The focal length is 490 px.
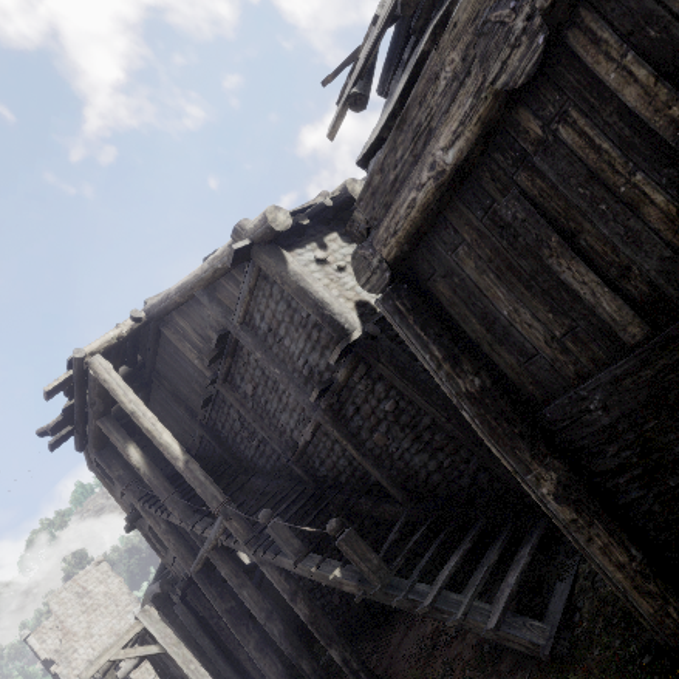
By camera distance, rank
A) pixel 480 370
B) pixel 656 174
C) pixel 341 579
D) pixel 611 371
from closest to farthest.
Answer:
pixel 656 174 < pixel 611 371 < pixel 480 370 < pixel 341 579

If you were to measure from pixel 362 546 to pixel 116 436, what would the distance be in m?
8.69

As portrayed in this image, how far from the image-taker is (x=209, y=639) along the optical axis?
16127 millimetres

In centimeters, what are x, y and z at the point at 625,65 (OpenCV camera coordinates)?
(190, -181, 322)

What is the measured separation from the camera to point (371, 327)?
903 cm

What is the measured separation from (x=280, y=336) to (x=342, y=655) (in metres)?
6.91

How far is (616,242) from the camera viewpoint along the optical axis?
3652mm

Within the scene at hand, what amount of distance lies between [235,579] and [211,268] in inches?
310

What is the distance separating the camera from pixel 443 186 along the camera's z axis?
14.5 feet

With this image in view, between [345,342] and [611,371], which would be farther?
[345,342]

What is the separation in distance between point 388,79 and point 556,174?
6.62m

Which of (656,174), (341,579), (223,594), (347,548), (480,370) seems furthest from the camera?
(223,594)

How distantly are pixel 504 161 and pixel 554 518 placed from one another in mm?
3459

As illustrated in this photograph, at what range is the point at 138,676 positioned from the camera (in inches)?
1319

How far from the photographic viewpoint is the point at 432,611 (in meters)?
7.61

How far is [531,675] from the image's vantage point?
21.0 feet

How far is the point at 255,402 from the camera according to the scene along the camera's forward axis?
12.8 m

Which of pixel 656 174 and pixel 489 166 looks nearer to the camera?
pixel 656 174

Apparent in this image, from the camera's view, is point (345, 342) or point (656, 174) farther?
point (345, 342)

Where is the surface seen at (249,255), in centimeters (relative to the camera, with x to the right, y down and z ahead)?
(-179, -166, 1011)

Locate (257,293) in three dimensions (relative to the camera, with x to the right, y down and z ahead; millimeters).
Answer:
(-1749, -979, 10771)

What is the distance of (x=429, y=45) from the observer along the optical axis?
4.58m

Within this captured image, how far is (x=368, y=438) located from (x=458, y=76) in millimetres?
7519
